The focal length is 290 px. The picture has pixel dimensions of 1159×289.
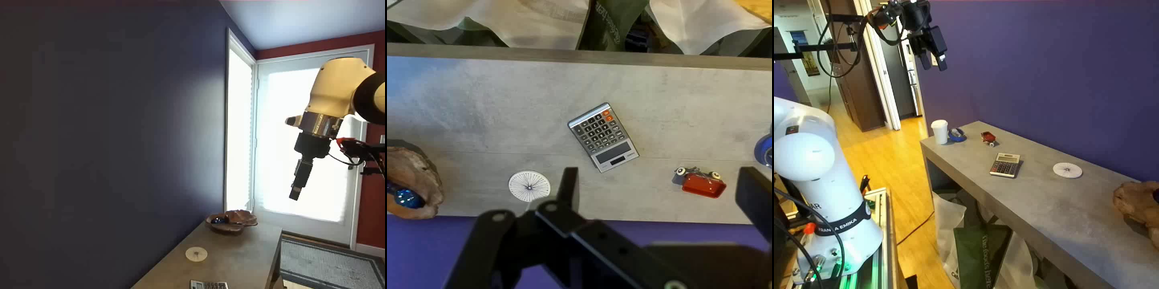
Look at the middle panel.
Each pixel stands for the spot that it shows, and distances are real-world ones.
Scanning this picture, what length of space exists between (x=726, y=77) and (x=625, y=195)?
373 millimetres

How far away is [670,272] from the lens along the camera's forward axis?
0.073 metres

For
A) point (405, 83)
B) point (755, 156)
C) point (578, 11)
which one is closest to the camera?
point (405, 83)

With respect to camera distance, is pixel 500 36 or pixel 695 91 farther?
pixel 500 36

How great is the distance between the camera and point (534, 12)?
714mm

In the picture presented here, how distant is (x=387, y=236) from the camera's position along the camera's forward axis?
2.762 feet

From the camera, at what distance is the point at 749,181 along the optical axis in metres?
0.139

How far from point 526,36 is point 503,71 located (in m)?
0.110

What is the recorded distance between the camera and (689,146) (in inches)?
25.95

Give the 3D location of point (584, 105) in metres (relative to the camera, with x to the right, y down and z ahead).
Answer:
(0.010, -0.083, 0.617)

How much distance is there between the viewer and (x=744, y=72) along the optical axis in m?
0.550

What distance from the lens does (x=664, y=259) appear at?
8.8cm

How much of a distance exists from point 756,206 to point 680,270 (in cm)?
7.5

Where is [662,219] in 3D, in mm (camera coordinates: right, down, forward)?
(231, 210, 803)

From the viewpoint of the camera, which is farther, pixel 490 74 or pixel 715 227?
pixel 715 227

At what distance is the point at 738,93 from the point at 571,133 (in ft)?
1.175

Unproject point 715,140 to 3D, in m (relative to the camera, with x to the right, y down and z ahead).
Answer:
(0.306, -0.009, 0.644)

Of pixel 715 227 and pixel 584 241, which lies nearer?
pixel 584 241

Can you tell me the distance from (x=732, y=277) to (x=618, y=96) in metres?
0.540

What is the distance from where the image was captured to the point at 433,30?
0.656m

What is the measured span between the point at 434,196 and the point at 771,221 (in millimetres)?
767

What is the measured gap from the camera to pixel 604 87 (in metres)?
0.592

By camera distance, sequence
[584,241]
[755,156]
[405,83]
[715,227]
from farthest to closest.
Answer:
[715,227]
[755,156]
[405,83]
[584,241]
